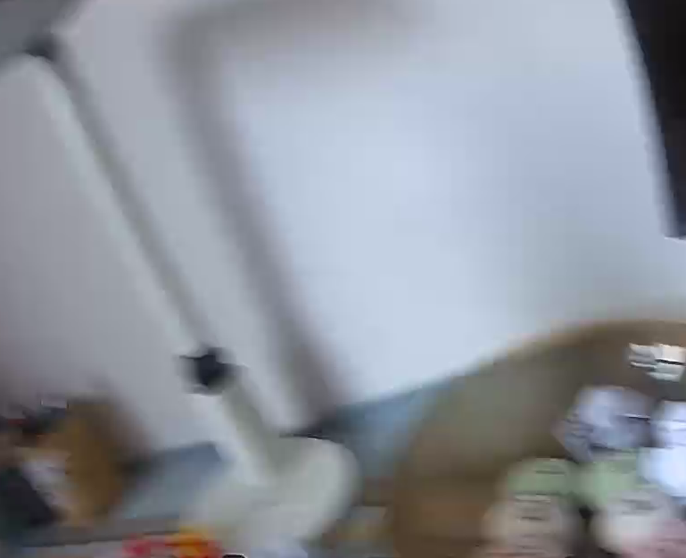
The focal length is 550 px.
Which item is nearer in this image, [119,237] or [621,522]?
[621,522]

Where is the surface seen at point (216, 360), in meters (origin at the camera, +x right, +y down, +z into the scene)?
(-0.104, 0.063, 0.440)

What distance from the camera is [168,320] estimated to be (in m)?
0.426

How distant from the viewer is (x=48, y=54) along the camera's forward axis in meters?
0.344

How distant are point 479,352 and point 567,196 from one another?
0.155 metres

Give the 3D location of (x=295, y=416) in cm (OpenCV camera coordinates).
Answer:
(-4.8, 13.4, 52.9)

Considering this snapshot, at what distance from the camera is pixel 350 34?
0.380 metres

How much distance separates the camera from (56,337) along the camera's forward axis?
0.560 meters

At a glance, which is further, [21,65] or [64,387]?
[64,387]

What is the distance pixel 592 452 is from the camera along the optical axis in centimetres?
32.6

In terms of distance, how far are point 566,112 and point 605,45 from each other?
0.061m

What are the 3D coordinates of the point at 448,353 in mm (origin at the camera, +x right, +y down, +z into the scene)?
(91, 63, 466)

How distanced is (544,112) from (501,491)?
273 mm

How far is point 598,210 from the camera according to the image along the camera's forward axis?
38.8cm

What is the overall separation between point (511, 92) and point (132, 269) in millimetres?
308

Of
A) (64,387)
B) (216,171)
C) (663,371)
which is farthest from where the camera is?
(64,387)

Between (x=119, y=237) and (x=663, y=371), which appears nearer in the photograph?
(x=663, y=371)

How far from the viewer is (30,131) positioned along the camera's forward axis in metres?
0.463

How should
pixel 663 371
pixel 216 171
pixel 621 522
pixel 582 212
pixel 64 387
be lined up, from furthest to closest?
pixel 64 387
pixel 216 171
pixel 582 212
pixel 663 371
pixel 621 522

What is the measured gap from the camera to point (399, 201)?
424 millimetres

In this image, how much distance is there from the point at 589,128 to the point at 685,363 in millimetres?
182

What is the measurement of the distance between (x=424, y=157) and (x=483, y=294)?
0.399ft

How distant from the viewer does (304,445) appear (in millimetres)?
482
